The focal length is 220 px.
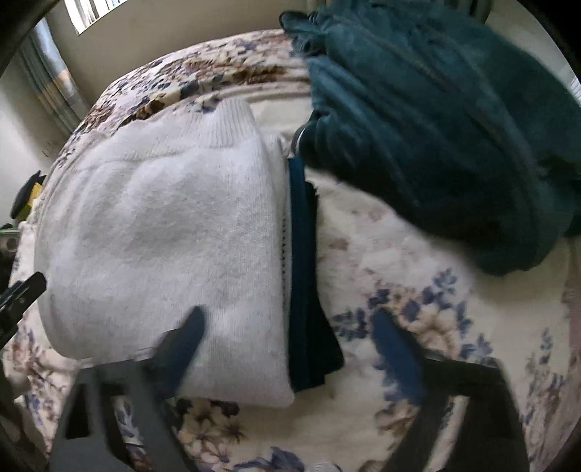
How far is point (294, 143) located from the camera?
0.343 m

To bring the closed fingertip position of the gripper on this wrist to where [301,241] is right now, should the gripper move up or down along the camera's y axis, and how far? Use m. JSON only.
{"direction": "up", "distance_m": 0.042}

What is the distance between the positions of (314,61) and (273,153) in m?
0.390

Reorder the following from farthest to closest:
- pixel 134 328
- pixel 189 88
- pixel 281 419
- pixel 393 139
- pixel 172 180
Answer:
1. pixel 189 88
2. pixel 393 139
3. pixel 281 419
4. pixel 172 180
5. pixel 134 328

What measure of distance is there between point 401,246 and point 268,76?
0.492 metres

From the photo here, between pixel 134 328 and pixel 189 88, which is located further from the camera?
pixel 189 88

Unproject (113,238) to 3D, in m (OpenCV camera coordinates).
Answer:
(-0.154, -0.007, 0.149)

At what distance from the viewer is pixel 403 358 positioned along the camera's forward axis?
0.080 m

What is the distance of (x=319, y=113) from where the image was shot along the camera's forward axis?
0.343 meters

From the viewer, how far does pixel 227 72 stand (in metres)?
0.434

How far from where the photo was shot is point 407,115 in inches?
9.67

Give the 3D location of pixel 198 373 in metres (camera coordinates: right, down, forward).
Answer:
(-0.068, 0.094, 0.137)

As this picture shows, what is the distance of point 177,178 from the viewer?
170 millimetres

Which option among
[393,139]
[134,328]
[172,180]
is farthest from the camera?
[393,139]

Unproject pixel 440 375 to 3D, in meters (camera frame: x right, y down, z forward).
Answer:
(0.059, 0.050, 0.062)

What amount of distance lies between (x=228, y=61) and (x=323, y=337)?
722 mm

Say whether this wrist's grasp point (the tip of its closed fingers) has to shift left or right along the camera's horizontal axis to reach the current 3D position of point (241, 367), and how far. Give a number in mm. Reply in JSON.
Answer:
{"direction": "left", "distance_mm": 37}

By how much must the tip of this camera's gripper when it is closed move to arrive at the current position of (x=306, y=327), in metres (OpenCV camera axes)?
(0.013, 0.037, 0.066)

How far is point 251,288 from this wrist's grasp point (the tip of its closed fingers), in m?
0.041

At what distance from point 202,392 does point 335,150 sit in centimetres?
34.4

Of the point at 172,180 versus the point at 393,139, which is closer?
the point at 172,180

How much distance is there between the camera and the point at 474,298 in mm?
257

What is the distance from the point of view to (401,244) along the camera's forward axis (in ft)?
0.972

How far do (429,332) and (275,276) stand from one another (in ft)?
0.780

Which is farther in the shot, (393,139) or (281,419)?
(393,139)

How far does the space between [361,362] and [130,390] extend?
10.18 inches

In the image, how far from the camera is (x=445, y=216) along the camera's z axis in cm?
26.3
